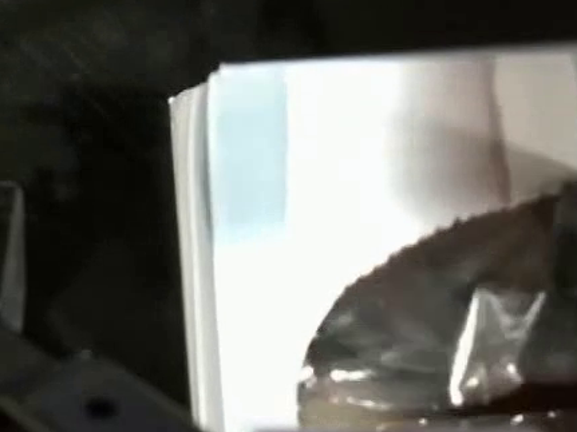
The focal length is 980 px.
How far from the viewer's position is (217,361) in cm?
16.6

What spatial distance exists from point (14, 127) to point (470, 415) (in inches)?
6.52

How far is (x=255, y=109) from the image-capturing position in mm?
159

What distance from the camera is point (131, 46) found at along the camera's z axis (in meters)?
0.283

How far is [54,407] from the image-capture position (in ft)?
0.300

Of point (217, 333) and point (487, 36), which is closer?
point (217, 333)

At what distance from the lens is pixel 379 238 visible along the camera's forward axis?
0.539 ft

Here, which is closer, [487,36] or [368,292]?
[368,292]

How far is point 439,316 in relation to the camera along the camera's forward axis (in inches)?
6.59

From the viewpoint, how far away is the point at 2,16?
27.5cm

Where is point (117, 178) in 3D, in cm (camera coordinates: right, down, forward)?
(-5.1, -1.1, 28.6)

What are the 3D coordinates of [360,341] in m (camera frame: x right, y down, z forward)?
(0.011, 0.020, 0.166)

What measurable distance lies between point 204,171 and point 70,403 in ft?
0.246

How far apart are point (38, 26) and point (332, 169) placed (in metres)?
0.148

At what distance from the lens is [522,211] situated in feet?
0.549

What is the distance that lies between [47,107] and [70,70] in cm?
1.3

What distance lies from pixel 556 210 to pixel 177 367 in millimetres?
154

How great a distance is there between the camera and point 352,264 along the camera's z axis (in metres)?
0.164

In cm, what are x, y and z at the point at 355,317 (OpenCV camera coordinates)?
(1.0, 1.6, 16.5)

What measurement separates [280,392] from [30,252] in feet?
0.466
